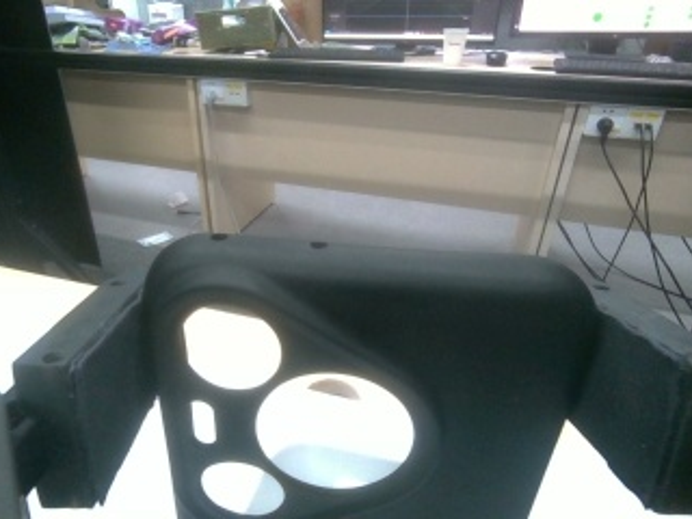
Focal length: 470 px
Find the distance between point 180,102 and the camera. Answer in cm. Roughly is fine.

Roughly 160 cm

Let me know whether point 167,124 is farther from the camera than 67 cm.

Yep

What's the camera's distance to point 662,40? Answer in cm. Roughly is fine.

Roughly 157 cm

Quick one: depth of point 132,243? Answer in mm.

Roughly 1881 mm

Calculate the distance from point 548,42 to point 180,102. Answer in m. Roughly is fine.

Roughly 1.26 m

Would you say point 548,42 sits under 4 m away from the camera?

Yep

